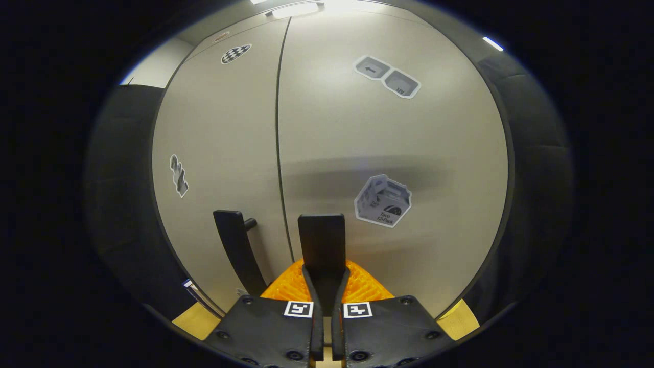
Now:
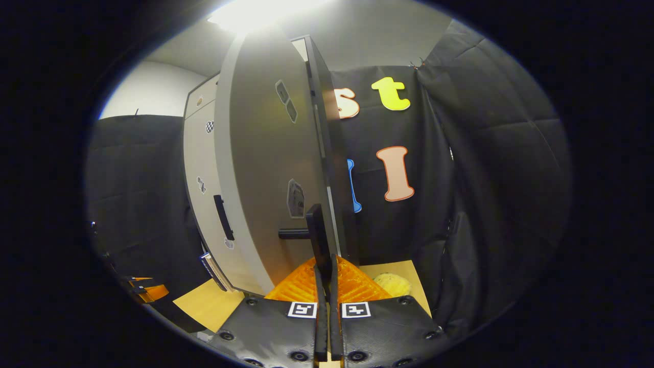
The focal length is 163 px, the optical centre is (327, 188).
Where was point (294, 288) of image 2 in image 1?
on the gripper
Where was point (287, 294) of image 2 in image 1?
on the gripper
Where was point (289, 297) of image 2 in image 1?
on the gripper
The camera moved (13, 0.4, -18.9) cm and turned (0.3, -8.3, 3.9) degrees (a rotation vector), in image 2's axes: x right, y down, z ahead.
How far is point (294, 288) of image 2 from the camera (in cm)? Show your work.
Match in image 1: it moves with the camera, so can't triangulate
Depth ≈ 8.0 cm
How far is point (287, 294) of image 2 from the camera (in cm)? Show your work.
Match in image 1: it moves with the camera, so can't triangulate
Depth ≈ 7.3 cm
